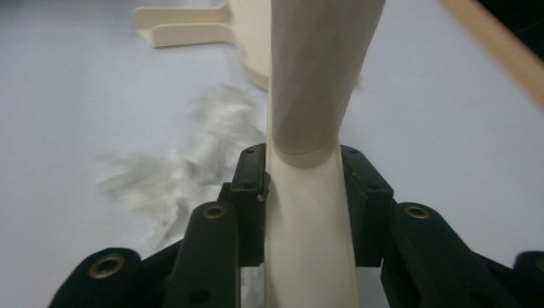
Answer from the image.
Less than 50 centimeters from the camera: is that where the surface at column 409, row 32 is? Yes
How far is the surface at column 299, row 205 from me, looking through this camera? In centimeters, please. Approximately 8.4 centimeters
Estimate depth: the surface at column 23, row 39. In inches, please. Approximately 9.2 inches
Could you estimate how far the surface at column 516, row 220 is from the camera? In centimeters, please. Approximately 19.9 centimeters
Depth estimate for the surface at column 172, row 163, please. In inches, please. Approximately 7.5 inches
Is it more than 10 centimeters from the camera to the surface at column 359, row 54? No
